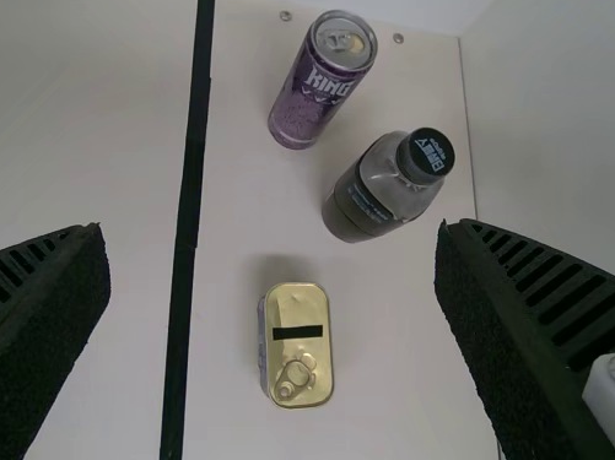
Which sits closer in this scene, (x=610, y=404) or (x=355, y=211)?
(x=610, y=404)

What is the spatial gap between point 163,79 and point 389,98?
0.815 feet

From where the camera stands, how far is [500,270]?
89 millimetres

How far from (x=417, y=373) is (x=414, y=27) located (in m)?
0.404

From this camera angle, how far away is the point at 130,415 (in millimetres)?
396

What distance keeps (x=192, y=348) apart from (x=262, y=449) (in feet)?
0.341

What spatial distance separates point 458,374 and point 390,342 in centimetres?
7.8

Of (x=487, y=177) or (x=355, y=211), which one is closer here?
(x=355, y=211)

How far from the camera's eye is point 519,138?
48.6 cm

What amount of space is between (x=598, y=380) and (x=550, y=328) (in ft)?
0.046

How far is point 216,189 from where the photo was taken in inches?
18.19

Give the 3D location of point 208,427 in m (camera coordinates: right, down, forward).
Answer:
(-0.083, 0.165, 0.411)

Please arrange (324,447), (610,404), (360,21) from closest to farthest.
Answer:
(610,404) < (360,21) < (324,447)

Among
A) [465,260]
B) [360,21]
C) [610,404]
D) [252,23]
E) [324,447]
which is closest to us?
[610,404]

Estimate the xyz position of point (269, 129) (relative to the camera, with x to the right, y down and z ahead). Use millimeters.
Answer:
(-39, -104, 492)

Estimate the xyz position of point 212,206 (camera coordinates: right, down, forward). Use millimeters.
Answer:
(-90, -23, 457)

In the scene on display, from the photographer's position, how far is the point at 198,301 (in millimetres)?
433

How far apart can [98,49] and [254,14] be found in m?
0.170

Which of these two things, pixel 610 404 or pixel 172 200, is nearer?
pixel 610 404

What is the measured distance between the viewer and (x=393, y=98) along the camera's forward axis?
54.7 cm

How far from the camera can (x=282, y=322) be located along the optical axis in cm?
40.5

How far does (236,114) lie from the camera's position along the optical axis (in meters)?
0.486

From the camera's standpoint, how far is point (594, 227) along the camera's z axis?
396 mm
